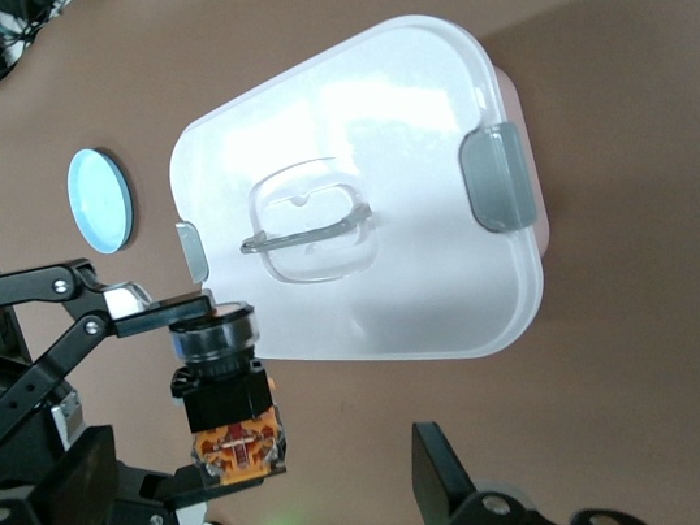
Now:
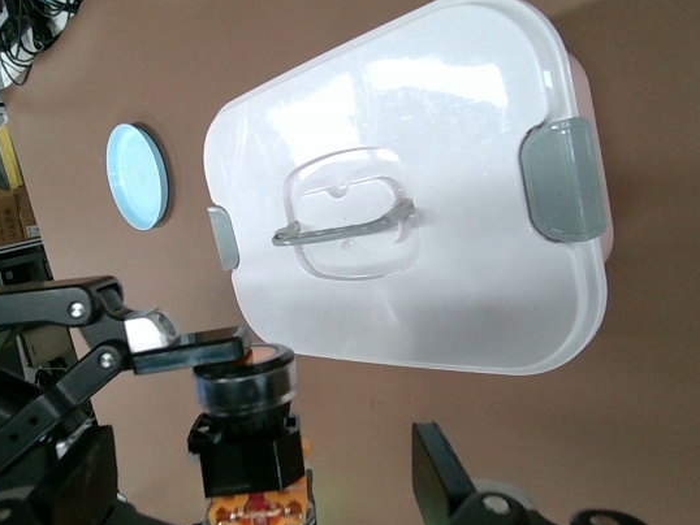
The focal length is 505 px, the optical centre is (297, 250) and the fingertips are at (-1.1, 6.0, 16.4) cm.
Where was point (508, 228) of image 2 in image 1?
[453, 223]
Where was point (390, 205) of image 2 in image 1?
[349, 210]
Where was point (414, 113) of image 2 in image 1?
[365, 125]
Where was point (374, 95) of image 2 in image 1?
[328, 110]
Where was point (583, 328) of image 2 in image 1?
[524, 309]
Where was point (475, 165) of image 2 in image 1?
[422, 169]
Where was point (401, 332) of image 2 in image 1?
[364, 327]
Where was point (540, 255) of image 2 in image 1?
[483, 245]
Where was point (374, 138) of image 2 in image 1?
[330, 149]
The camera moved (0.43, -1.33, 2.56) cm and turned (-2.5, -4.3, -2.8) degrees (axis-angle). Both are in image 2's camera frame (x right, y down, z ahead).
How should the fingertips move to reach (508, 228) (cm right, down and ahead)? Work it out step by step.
Same point in image 1: (453, 223)
Lens distortion: small
With the camera's turn undone = (453, 223) rotated by (2.5, 4.3, 2.8) degrees = (498, 209)
Parallax in y = 209 - 228 = -19 px
Pixels from centre = 209 - 250 = -41 px
Depth = (focal length · move down - pixels from centre · move ahead) / parallax = (505 · (-1.33) - (-41) · 2.56) / (-19) = (-671.65 - (-104.96)) / (-19) = -566.69 / (-19) = 29.8 cm
Right of the camera = (x - centre x) · depth / focal length = (508 - 297) · 29.8 / 505 = 12.5 cm
Down from the camera = (y - centre y) · depth / focal length = (228 - 250) · 29.8 / 505 = -1.3 cm
From the fingertips = (right, down, depth) - fingertips = (12.5, -1.3, 29.8) - (-1.1, 6.0, 16.4) = (13.6, -7.3, 13.4) cm
Between the fingers? no
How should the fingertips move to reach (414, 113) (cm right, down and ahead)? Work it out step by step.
Same point in image 1: (365, 125)
Lens distortion: small
With the camera's turn undone = (365, 125) rotated by (2.5, 4.3, 2.8) degrees = (412, 104)
Parallax in y = 104 - 113 = -9 px, too small to triangulate
Depth by eye ≈ 31.9 cm
Right of the camera = (x - centre x) · depth / focal length = (414 - 297) · 31.9 / 505 = 7.4 cm
Down from the camera = (y - centre y) · depth / focal length = (113 - 250) · 31.9 / 505 = -8.7 cm
From the fingertips = (right, down, depth) - fingertips = (7.4, -8.7, 31.9) - (-1.1, 6.0, 16.4) = (8.5, -14.7, 15.5) cm
Between the fingers? no
